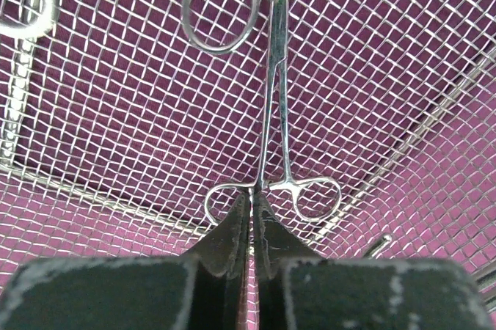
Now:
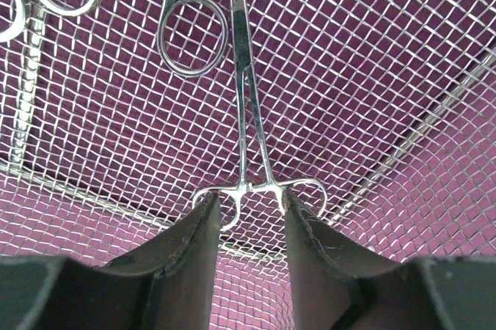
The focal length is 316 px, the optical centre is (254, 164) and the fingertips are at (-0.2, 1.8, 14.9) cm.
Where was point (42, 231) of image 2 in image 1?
[36, 232]
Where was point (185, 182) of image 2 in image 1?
[192, 174]
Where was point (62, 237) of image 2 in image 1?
[59, 238]
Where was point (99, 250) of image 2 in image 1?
[99, 250]
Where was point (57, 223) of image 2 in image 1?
[52, 223]
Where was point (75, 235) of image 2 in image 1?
[73, 236]
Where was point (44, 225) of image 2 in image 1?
[38, 225]
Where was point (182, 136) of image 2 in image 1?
[191, 124]
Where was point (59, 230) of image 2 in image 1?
[55, 230]
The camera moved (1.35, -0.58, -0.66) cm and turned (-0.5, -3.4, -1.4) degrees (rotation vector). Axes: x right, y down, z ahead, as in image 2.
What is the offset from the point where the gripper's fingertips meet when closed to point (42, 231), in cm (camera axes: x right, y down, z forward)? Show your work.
In image 1: (36, 232)
Lens distortion: small
Corrected for the turn = (36, 232) rotated by (0.5, 3.4, 1.4) degrees = (61, 222)
Parallax in x = 61 - 42 = 19 px
Pixels from centre = 61 - 254 = -193 px
Depth = (focal length * move right - pixels from centre * move ahead) / parallax = (316 * 1.35 - (-193) * (-0.66)) / 19 = (426.6 - 127.38) / 19 = 299.22 / 19 = 15.7 cm
Right of the camera = (x - centre x) * depth / focal length = (42 - 254) * 15.7 / 316 = -10.5 cm
Down from the camera = (y - centre y) * depth / focal length = (231 - 164) * 15.7 / 316 = 3.3 cm
Offset = (right, down, depth) - fingertips = (-10.5, 3.3, 15.7) - (-0.2, 1.8, 14.9) = (-10.3, 1.5, 0.8) cm
If I closed now, would that point be between the fingertips? no
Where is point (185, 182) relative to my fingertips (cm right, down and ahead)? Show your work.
In image 1: (192, 174)
Lens distortion: small
Corrected for the turn = (192, 174) rotated by (0.5, 3.4, 1.4) degrees = (211, 170)
Parallax in x = 211 - 185 = 26 px
Pixels from centre = 211 - 254 = -43 px
Depth = (focal length * move right - pixels from centre * move ahead) / parallax = (316 * 1.35 - (-43) * (-0.66)) / 26 = (426.6 - 28.38) / 26 = 398.22 / 26 = 15.3 cm
Right of the camera = (x - centre x) * depth / focal length = (185 - 254) * 15.3 / 316 = -3.3 cm
Down from the camera = (y - centre y) * depth / focal length = (182 - 164) * 15.3 / 316 = 0.9 cm
Offset = (right, down, depth) - fingertips = (-3.3, 0.9, 15.3) - (-0.2, 1.8, 14.9) = (-3.1, -0.9, 0.4) cm
If I closed now, would that point be between the fingertips? maybe
